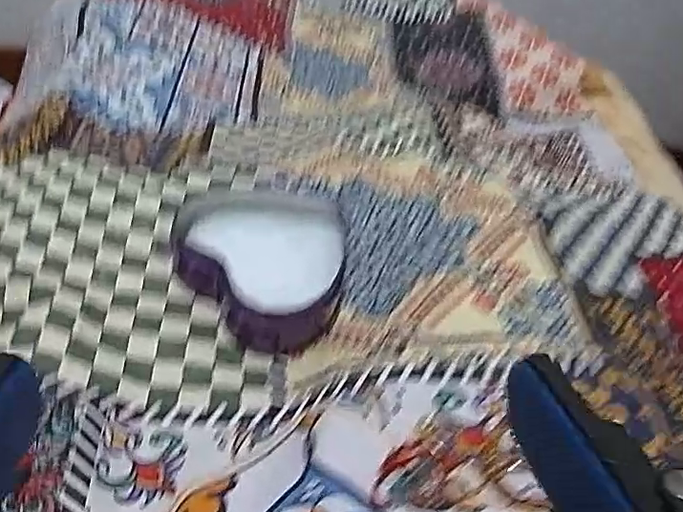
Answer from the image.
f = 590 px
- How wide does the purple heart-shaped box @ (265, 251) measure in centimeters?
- Approximately 9.1 centimetres
